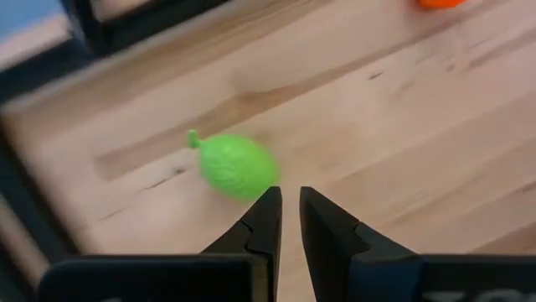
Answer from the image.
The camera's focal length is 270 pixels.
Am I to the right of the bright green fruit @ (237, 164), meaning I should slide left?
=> Yes
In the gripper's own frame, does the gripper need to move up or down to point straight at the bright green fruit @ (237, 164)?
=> Down
